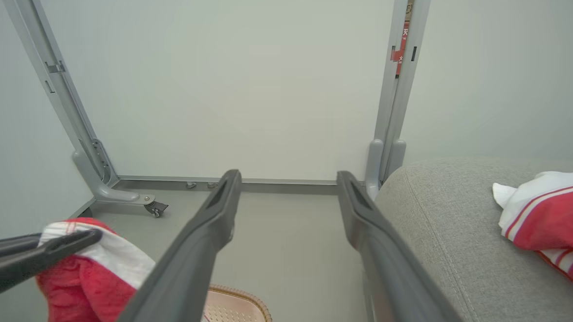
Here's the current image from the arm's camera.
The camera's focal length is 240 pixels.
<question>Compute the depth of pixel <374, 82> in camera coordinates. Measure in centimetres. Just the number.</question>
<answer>65.1</answer>
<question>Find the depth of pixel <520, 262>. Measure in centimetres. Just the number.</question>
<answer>23.5</answer>
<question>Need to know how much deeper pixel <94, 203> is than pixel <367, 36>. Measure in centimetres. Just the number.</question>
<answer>22.5</answer>
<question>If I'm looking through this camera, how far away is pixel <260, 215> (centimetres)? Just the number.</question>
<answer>80.0</answer>
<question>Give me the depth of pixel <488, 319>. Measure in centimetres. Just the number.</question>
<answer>21.0</answer>
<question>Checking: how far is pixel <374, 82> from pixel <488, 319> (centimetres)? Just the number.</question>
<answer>57.0</answer>
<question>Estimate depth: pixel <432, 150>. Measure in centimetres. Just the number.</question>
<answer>73.3</answer>
